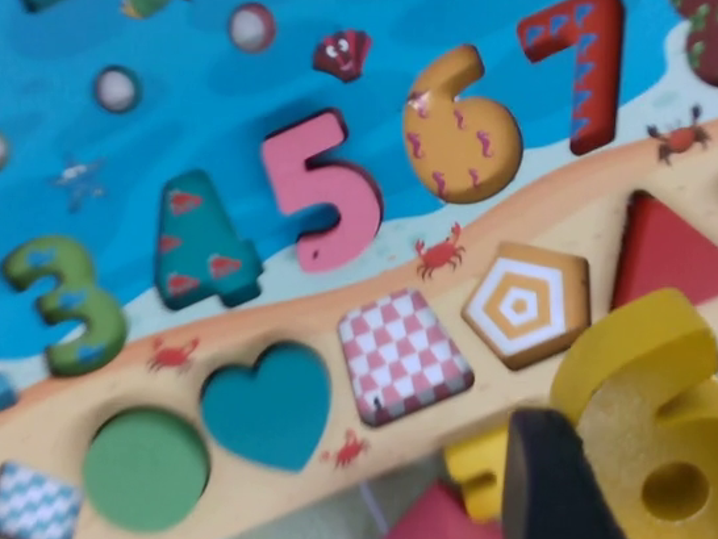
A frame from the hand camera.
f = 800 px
From where the picture was taken, the red seven at column 580, row 61 is about 20.3 cm away.
The depth of the spot at pixel column 549, row 184 is 21.0 cm.
In this image, the depth of the spot at pixel column 174, row 384 is roughly 22.4 cm.
From the lens, the spot at pixel column 37, row 274 is about 21.5 cm away.
